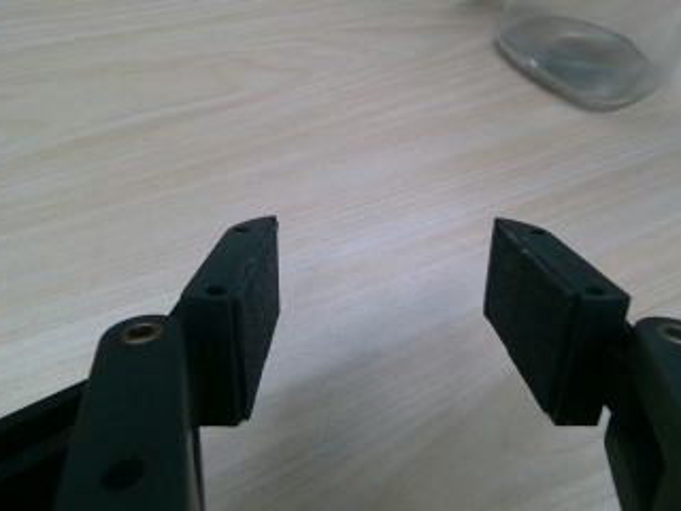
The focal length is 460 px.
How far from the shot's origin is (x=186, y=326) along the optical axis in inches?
2.96

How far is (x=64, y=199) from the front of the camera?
0.508 feet

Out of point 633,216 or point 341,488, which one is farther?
point 633,216

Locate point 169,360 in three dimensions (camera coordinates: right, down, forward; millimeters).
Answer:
(-24, 15, 65)

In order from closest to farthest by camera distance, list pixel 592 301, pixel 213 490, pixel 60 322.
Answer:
pixel 592 301 → pixel 213 490 → pixel 60 322

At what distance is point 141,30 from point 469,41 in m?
0.156

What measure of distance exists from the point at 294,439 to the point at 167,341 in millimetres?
59

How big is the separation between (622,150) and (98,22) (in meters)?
0.240

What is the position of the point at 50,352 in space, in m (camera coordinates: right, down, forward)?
(-0.077, 0.026, 0.124)

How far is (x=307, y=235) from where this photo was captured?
0.496 feet

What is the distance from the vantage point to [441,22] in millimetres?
235

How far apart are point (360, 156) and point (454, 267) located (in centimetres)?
5.7

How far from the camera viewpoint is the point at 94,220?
0.494ft

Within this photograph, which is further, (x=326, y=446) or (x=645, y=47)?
(x=645, y=47)

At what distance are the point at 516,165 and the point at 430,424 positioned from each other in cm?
10.7

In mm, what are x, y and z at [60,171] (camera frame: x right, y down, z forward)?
(-97, -29, 162)

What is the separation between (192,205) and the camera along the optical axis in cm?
15.6

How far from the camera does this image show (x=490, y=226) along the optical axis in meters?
0.158

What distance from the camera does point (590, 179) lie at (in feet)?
0.570

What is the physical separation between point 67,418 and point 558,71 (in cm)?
22.4

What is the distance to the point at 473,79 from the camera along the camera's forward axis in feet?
0.681

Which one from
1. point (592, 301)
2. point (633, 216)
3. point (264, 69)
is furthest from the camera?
point (264, 69)

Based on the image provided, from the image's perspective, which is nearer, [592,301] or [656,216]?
[592,301]
